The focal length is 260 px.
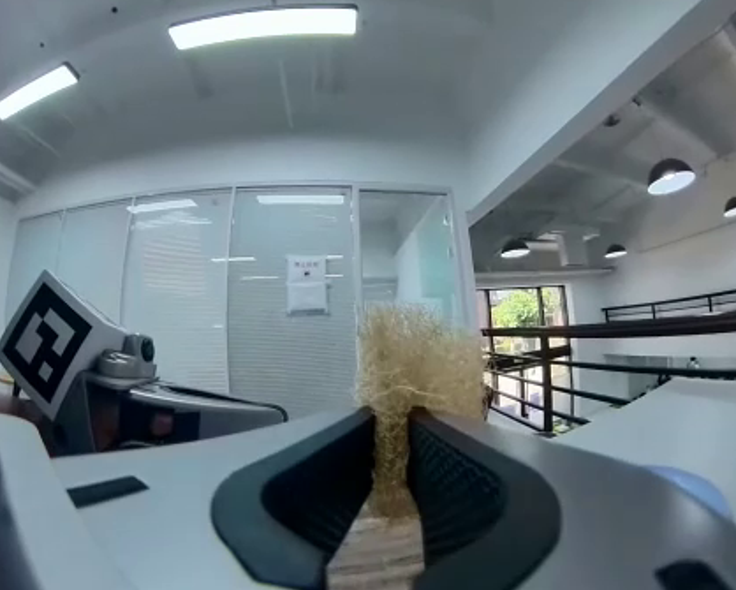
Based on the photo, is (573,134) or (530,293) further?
(530,293)

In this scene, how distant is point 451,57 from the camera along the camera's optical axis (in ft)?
6.76

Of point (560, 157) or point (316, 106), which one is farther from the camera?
point (560, 157)

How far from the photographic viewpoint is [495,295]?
6.18 metres

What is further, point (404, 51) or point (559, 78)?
point (404, 51)

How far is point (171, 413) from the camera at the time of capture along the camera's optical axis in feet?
0.46

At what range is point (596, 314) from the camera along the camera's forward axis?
5.87 m

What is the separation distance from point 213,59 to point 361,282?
277.2cm

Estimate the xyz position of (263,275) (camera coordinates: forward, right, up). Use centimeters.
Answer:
(226.2, -91.1, 16.2)

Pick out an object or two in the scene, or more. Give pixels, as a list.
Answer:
- sponge [414,363]

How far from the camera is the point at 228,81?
2286 mm

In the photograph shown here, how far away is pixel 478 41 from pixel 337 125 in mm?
1685

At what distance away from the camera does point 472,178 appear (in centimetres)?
241.2

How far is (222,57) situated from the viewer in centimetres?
197.1

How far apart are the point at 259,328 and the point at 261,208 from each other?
107.1 centimetres

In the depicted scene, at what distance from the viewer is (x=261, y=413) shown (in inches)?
6.71

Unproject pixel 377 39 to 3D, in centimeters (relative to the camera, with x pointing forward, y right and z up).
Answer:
(193.1, 2.8, 243.9)

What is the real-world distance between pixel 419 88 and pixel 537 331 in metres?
2.85
